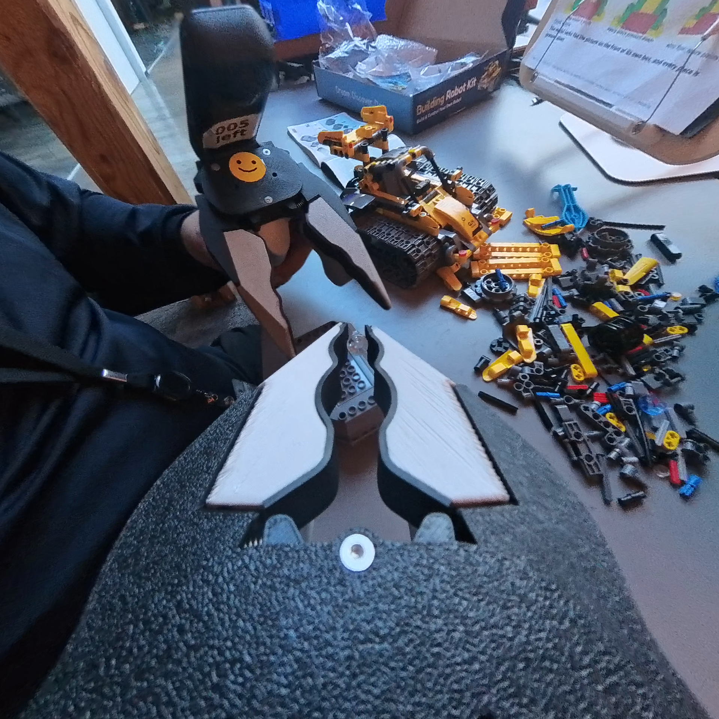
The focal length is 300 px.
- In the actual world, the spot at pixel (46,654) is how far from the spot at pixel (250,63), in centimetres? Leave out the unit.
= 34.8
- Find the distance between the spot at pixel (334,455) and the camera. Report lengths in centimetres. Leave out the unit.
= 7.5
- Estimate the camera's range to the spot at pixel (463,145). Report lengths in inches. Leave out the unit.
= 19.5
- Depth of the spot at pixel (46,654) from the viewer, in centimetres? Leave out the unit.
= 17.5
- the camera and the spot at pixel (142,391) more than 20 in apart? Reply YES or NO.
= NO.
